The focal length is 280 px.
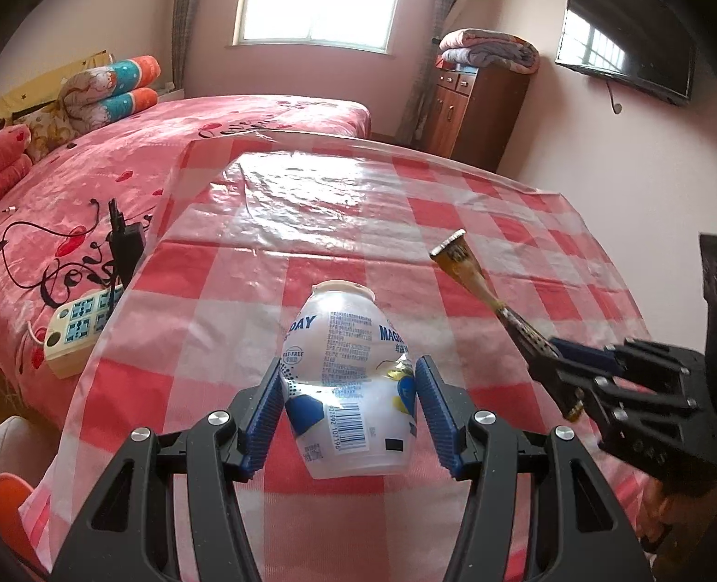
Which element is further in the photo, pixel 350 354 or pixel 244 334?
pixel 244 334

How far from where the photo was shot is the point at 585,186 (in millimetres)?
740

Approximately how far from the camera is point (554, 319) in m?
0.214

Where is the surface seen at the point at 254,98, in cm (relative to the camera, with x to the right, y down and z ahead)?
(-57.1, -107.2, 122.5)

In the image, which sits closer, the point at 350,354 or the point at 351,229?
the point at 350,354

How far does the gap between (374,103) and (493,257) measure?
244.8cm

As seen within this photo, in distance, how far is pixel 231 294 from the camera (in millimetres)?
173

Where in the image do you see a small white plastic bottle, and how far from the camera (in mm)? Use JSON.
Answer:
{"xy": [347, 383], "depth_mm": 105}

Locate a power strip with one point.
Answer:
(75, 323)

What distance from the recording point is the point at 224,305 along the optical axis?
16.6 cm

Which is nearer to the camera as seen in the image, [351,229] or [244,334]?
[244,334]

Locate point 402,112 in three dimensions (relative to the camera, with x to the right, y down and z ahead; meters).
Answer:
(0.402, -1.591, 2.136)

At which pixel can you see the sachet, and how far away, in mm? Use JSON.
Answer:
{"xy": [467, 272], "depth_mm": 177}

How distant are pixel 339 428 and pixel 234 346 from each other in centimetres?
9.1

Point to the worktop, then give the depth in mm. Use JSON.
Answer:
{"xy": [448, 212], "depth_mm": 298}

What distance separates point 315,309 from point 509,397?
0.136m

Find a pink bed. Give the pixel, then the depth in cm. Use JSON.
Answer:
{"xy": [125, 166], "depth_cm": 51.2}

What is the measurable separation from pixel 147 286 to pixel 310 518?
178mm

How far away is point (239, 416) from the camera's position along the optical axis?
0.077 m

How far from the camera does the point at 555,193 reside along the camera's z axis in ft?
1.353

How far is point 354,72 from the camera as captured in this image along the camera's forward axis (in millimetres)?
1895

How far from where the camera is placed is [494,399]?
154 millimetres
